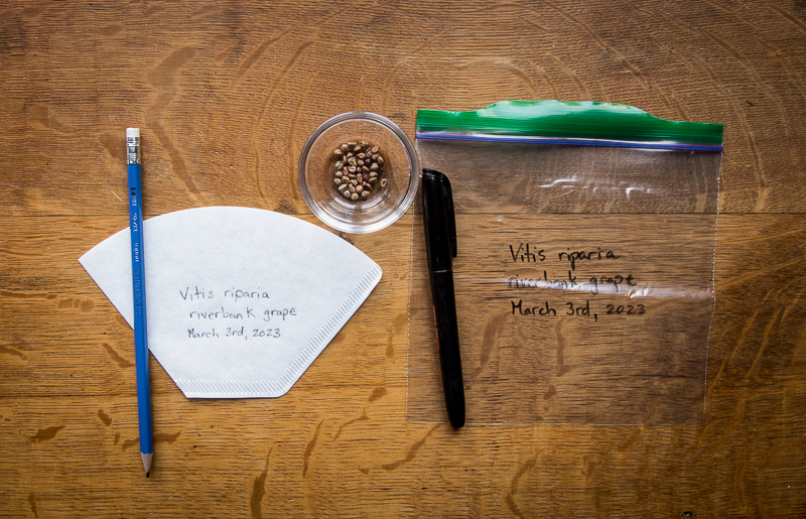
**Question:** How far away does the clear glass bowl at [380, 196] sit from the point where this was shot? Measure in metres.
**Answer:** about 0.249 metres

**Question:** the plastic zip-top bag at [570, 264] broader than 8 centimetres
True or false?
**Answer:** true

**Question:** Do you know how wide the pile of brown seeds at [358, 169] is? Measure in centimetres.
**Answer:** about 2.7 centimetres

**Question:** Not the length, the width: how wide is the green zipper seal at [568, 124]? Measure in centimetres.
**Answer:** about 2.1 centimetres

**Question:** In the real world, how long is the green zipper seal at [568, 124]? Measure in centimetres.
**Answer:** about 16.3 centimetres

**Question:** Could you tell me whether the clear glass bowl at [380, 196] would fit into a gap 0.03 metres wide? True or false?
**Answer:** false

